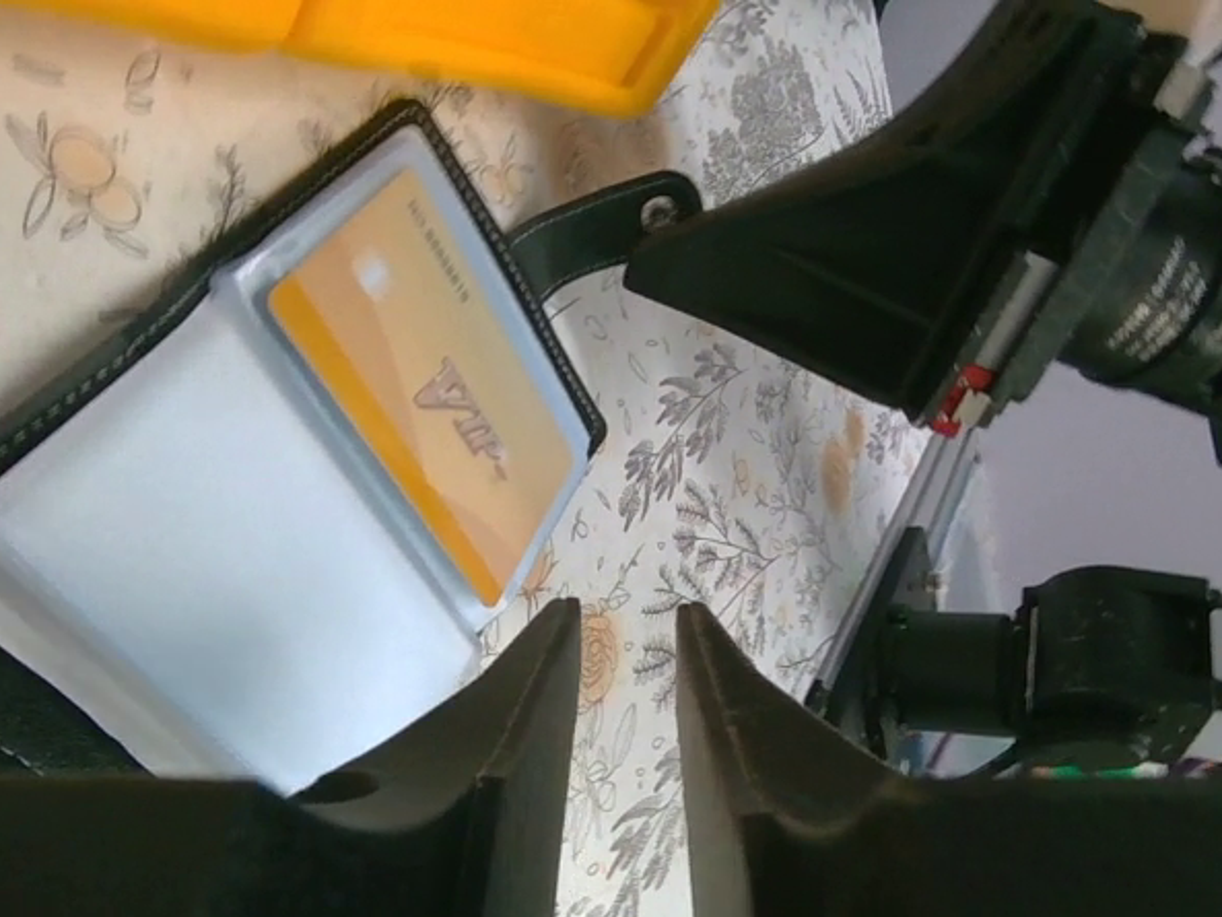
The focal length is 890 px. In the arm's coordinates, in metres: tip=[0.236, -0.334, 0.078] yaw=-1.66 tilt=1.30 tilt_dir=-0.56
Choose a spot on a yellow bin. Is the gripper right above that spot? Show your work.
Yellow bin: pixel (584, 52)
Where the gripper would land: (375, 618)
Offset right in the picture ≈ 0.025 m
Offset up in the picture ≈ 0.132 m
Picture right, in the arm's axes = (cos(yaw), sin(yaw)) = (cos(-1.66), sin(-1.66)) = (-0.089, -0.996)
Picture up, in the arm's axes = (-sin(yaw), cos(yaw)) = (0.996, -0.089)
Move = offset right × picture right + offset up × picture up = 0.025 × (-0.089, -0.996) + 0.132 × (0.996, -0.089) = (0.129, -0.037) m
New position = tip + move = (0.236, -0.334) + (0.129, -0.037) = (0.365, -0.371) m
Distance to move = √(0.129² + (-0.037)²) = 0.134 m
Lined up (within 0.02 m)? 0.134 ≥ 0.02, so no
